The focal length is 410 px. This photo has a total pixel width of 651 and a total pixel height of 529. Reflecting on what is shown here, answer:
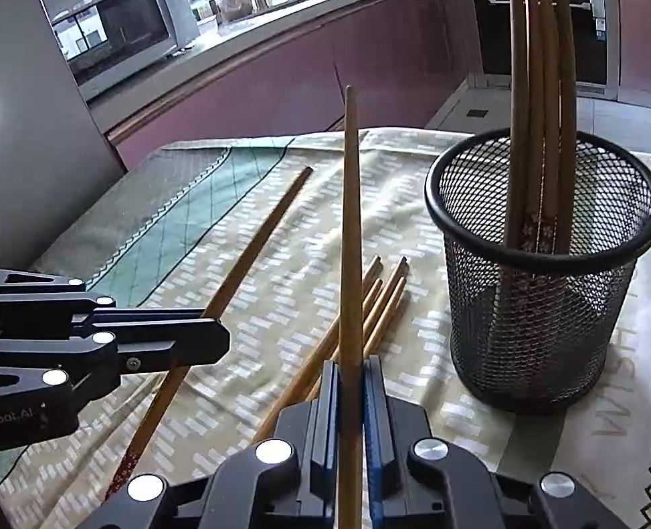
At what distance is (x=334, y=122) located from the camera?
1.208 metres

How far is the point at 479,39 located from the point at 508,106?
1.496 ft

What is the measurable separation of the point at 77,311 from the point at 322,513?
0.135 m

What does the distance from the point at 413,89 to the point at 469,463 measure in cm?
179.7

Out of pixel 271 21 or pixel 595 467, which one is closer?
pixel 595 467

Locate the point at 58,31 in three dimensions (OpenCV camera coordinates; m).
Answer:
(-0.585, -0.504, 0.645)

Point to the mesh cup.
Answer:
(545, 291)

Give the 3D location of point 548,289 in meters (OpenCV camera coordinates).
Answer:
(0.068, 0.008, 0.112)

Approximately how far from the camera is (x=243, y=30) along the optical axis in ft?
2.860

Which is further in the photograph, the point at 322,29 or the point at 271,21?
the point at 322,29

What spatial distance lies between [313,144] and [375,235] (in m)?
0.163

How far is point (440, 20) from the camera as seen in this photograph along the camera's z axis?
1830 mm

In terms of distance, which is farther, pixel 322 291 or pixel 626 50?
pixel 626 50

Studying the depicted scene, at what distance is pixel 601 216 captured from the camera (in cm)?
14.4

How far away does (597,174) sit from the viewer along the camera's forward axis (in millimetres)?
142

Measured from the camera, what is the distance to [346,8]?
1.142m

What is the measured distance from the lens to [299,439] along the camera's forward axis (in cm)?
8.7

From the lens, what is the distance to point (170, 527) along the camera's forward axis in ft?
0.208
